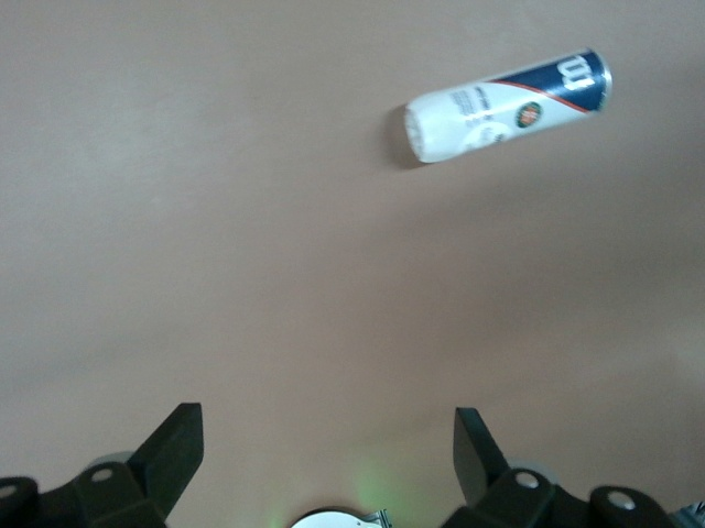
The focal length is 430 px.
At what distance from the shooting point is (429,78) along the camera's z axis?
505mm

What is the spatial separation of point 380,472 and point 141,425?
36.3cm

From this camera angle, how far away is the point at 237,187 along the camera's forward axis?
1.686 ft

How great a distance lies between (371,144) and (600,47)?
30.6 cm

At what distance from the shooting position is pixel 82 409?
1.887ft

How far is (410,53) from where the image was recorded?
0.494 metres

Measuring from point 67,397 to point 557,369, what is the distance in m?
0.703

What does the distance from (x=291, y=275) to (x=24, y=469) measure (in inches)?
18.32

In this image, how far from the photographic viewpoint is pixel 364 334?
1.952 ft

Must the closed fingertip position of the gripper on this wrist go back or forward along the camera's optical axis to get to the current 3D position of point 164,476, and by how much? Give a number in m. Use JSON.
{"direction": "back", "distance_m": 0.043}

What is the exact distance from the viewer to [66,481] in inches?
23.81

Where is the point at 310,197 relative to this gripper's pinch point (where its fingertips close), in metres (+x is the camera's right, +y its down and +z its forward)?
(-0.046, -0.151, 0.365)

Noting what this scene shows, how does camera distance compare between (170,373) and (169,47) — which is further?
(170,373)

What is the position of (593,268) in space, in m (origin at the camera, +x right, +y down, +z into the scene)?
(0.342, 0.000, 0.611)

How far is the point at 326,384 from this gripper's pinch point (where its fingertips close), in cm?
46.0

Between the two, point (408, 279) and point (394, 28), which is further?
point (408, 279)

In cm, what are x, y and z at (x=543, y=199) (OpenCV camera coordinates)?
(25.1, -9.3, 56.9)

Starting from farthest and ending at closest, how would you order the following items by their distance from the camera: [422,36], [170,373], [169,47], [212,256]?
[170,373] > [212,256] > [422,36] > [169,47]

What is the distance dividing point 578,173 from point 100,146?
1.944ft

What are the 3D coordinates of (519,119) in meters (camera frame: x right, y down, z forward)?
(0.177, -0.162, 0.460)

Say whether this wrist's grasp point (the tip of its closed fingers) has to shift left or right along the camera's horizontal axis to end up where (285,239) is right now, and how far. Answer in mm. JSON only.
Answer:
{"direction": "left", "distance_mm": 78}

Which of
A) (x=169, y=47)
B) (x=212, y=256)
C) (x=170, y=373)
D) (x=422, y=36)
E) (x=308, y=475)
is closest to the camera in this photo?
(x=169, y=47)

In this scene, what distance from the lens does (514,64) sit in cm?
51.3

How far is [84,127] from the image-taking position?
0.473m

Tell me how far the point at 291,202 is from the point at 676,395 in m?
0.700

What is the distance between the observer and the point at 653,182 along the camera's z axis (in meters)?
0.582
